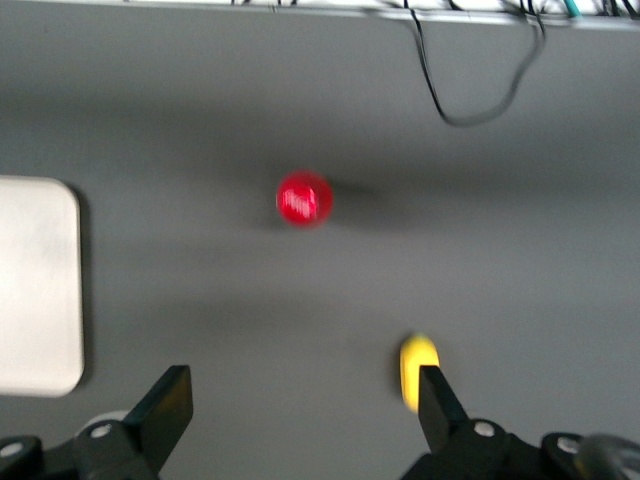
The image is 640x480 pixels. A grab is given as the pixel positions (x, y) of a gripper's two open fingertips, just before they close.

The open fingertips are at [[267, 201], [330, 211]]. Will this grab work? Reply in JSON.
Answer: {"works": true}

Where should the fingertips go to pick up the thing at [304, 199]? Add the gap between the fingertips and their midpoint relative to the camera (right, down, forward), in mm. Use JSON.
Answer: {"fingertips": [[269, 194], [331, 202]], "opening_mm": 56, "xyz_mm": [-21, -37, 342]}

